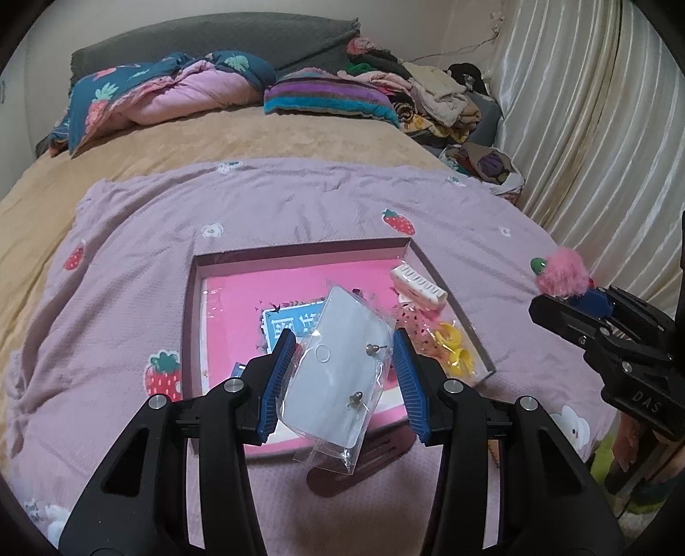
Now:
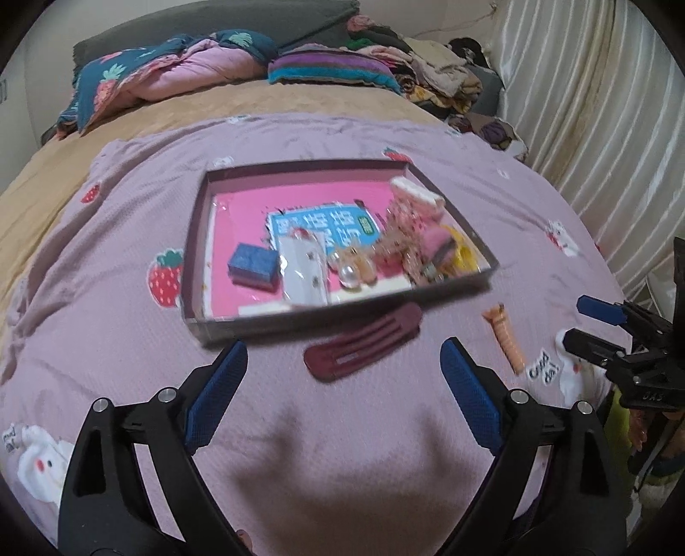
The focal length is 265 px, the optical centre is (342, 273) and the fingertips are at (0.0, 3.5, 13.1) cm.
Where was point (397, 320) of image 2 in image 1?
[392, 441]
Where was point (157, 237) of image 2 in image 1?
[149, 331]
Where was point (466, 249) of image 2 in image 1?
[464, 350]
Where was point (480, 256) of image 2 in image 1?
[477, 358]
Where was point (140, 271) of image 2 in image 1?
[136, 373]
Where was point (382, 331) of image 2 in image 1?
[379, 449]
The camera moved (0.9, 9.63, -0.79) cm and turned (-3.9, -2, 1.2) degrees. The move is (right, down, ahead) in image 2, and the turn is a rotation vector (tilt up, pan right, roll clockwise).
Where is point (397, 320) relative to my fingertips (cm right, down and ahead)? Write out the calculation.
Match in image 1: (392, 441)
Lens distortion: too large to triangulate
Depth ≈ 21.7 cm
Right of the camera ≈ 4.6 cm
Down from the camera ≈ 4.0 cm
From the fingertips = (right, down, depth) - fingertips = (4.6, 4.0, 21.7) - (0.0, 3.5, 13.1) = (4.6, 0.5, 8.6) cm
Would closing now pinch that exact spot? no
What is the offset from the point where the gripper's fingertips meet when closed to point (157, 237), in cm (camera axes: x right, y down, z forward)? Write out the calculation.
Match in image 1: (149, 331)
Lens distortion: too large to triangulate
Depth ≈ 25.1 cm
Right of the camera ≈ -21.5 cm
Down from the camera ≈ -4.2 cm
From the fingertips = (right, down, depth) - fingertips = (-21.5, -4.2, 25.1) - (0.0, 3.5, 13.1) = (-21.5, -7.7, 12.0) cm
Would closing now pinch that exact spot? no
